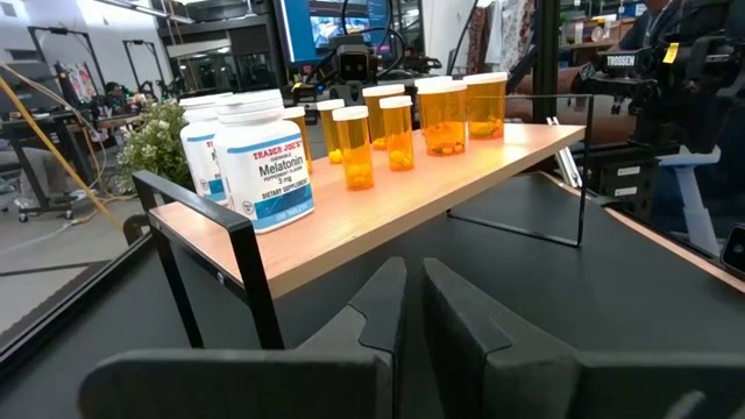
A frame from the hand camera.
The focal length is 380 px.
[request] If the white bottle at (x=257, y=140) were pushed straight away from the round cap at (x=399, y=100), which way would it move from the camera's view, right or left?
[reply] left
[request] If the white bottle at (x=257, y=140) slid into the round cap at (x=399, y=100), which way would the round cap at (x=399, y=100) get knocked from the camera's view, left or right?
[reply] right
